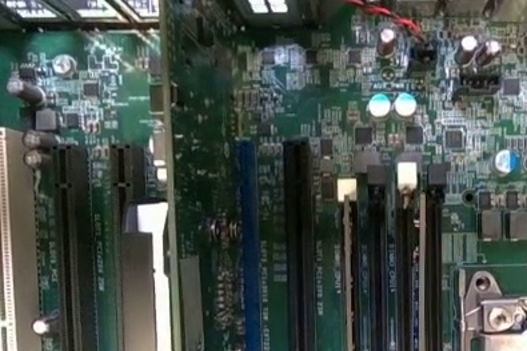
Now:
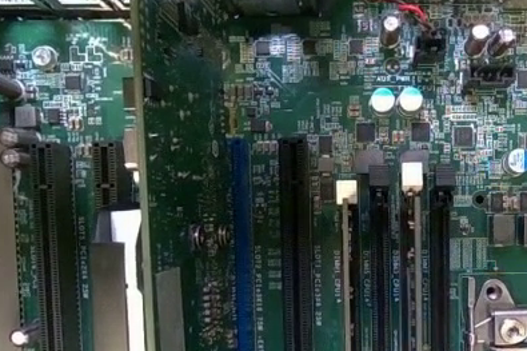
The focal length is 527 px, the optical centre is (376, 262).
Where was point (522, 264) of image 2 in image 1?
[508, 257]
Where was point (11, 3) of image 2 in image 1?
[33, 15]
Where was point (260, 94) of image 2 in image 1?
[266, 99]
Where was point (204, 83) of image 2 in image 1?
[218, 90]
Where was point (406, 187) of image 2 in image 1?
[401, 186]
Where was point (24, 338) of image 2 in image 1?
[45, 327]
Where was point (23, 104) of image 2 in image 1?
[43, 109]
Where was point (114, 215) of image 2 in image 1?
[140, 208]
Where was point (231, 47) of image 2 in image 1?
[239, 56]
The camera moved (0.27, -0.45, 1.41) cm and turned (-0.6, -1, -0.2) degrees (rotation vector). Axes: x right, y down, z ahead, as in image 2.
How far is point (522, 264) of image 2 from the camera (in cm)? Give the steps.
Match in image 1: (508, 257)
Lens distortion: small
With the camera's turn undone = (508, 257) rotated by (0.6, 1, 0.2) degrees = (518, 252)
Parallax in y = 252 − 264 = -12 px
Pixels from centre = 252 − 262 = -10 px
Depth = (focal length × move down − pixels from centre × move ahead) / parallax = (527 × (-0.45) − (-10) × 1.41) / (-12) = (-237.15 − (-14.1)) / (-12) = -223.05 / (-12) = 18.6 cm
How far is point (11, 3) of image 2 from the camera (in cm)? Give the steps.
Match in image 1: (33, 15)
Lens distortion: too large to triangulate
Estimated depth ≈ 16.9 cm
